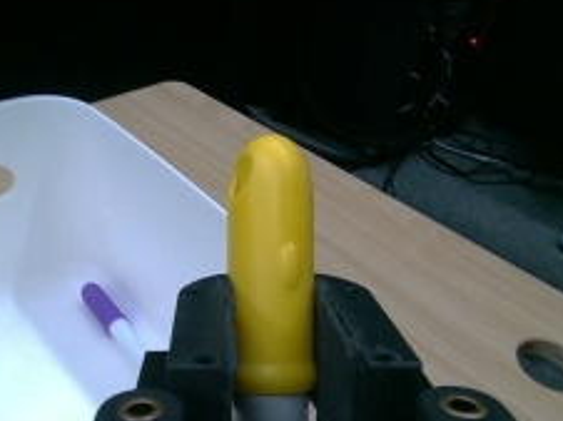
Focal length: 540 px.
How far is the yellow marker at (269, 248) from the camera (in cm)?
10.0
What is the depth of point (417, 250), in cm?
47.5
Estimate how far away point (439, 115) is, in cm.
191.2
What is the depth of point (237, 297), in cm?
9.8
